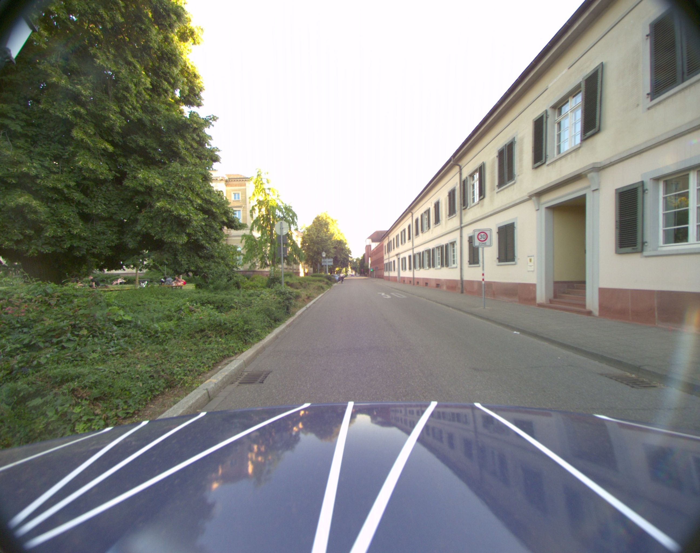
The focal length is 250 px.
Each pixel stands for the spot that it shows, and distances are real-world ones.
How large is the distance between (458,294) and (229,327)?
44.8ft

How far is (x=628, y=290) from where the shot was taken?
597 cm

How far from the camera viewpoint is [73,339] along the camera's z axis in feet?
10.9

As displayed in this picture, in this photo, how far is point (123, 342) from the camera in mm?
3909

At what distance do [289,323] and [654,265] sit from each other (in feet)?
30.3

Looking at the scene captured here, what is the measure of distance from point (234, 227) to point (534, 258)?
12.2m

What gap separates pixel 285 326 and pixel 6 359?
17.0 ft

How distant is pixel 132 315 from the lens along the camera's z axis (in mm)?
5655

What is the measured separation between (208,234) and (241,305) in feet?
12.1

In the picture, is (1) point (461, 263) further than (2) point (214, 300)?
Yes

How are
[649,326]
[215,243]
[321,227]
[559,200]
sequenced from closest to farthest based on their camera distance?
[649,326], [559,200], [215,243], [321,227]

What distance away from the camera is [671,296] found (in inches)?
204

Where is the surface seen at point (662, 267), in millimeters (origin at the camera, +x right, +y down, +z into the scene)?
(6707, -250, 5295)

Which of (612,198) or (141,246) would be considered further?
(141,246)

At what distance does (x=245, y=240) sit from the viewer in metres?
43.0

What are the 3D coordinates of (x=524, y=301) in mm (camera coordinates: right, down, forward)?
(6741, 869, 9585)

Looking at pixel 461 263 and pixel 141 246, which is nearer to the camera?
pixel 141 246

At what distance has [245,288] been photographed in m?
12.9

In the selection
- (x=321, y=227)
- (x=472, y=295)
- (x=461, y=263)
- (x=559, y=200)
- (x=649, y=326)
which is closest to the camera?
(x=649, y=326)

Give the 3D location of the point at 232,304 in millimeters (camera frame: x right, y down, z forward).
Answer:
(-3581, 772, 7438)

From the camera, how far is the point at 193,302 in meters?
7.21

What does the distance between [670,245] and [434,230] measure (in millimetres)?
14597

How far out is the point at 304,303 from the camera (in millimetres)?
12640
